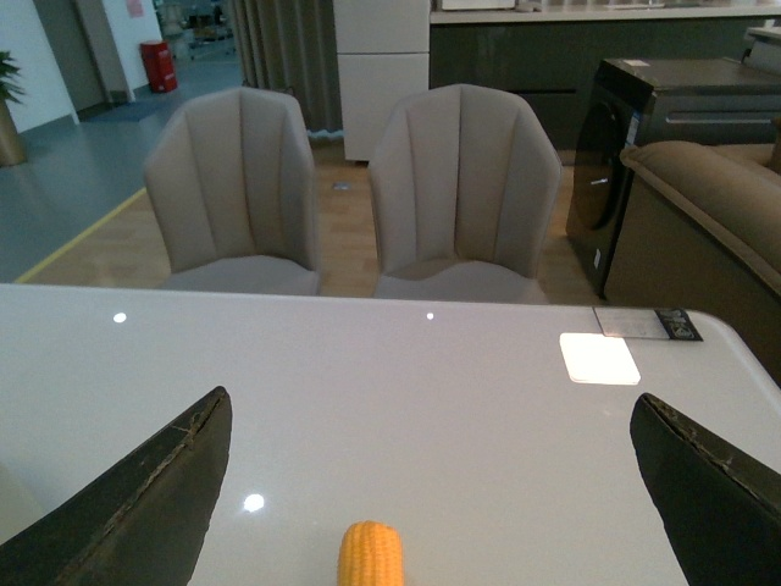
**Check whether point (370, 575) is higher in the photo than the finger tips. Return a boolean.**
False

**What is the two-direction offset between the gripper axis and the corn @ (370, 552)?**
0.9in left, 10.7in down

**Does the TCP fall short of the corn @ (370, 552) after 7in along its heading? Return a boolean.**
False

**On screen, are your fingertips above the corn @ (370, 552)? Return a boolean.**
True

